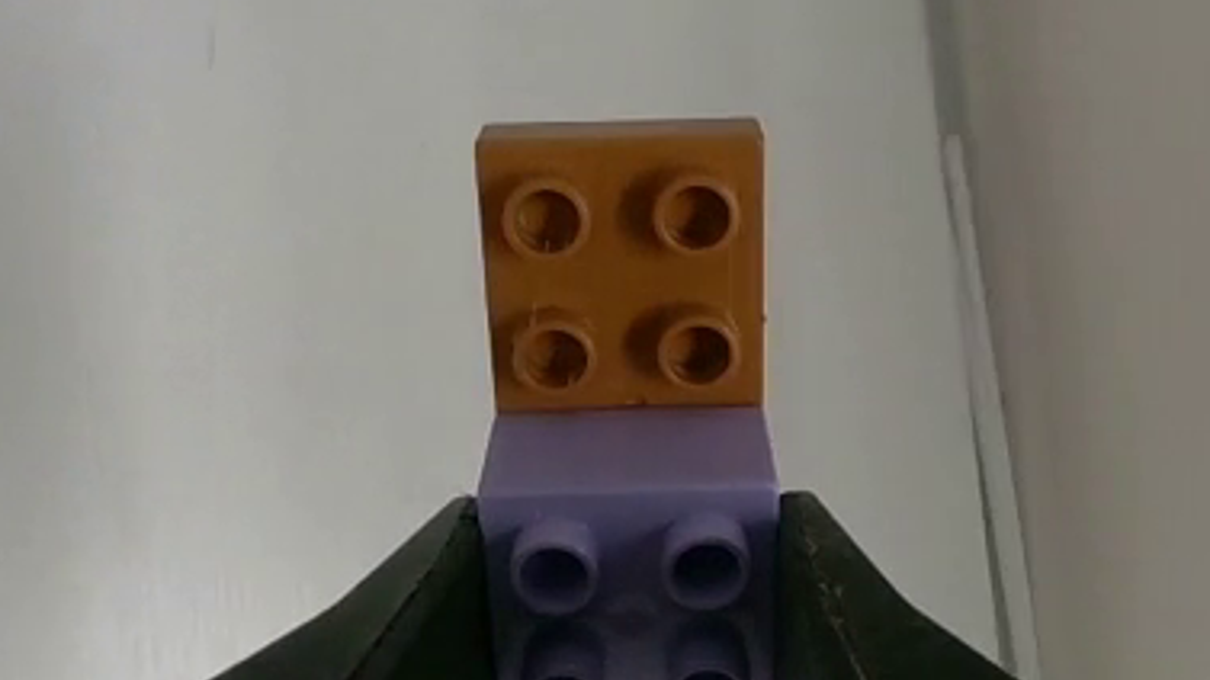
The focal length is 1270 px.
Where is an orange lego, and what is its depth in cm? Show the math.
Position in the image: (624, 226)
Edge pixels: (618, 121), (624, 407)
Apparent size = sqrt((624 - 618)**2 + (407 - 121)**2) = 286 px
Real size ~ 3.2 cm
Depth = focal length * real size / apparent size = 1270 * 3.2 / 286 = 14.2 cm
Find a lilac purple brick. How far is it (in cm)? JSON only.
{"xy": [630, 521], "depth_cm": 13.2}
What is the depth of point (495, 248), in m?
0.142
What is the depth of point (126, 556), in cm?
32.2
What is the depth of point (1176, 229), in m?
0.449
